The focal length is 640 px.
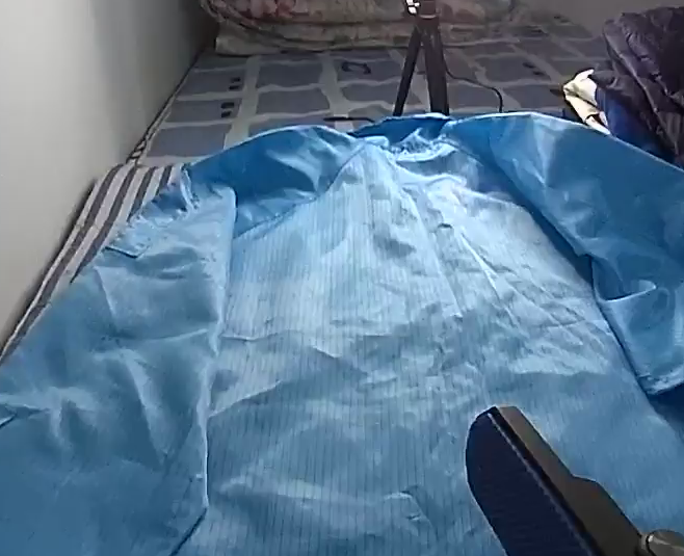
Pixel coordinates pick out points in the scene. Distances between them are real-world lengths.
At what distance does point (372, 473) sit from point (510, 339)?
16.7cm

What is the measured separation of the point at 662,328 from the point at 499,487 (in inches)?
17.68

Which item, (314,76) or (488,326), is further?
(314,76)

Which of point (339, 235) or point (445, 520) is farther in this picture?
point (339, 235)

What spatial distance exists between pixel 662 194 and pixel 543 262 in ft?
0.442

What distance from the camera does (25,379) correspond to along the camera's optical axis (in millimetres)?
443

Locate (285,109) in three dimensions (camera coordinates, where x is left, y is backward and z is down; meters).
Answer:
(0.089, -1.031, -0.277)

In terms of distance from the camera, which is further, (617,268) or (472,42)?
(472,42)

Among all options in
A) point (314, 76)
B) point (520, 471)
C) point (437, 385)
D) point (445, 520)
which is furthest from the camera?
point (314, 76)

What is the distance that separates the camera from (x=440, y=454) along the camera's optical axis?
1.345 ft

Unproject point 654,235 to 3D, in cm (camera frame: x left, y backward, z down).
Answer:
(-29.8, -55.3, -3.4)

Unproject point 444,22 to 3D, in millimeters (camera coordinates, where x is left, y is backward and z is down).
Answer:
(-248, -1338, -555)

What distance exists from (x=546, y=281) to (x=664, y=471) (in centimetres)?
22.8

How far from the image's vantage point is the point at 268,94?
3.645ft

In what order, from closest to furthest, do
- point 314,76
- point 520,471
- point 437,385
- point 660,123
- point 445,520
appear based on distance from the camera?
1. point 520,471
2. point 445,520
3. point 437,385
4. point 660,123
5. point 314,76

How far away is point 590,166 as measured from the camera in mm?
593

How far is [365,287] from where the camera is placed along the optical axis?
56.0cm

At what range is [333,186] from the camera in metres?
0.710

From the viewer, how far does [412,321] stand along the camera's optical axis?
52.0 cm

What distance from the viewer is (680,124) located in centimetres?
56.8

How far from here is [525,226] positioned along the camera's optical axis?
64.4 centimetres

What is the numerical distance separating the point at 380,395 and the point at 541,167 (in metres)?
0.313

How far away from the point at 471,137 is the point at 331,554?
0.529m
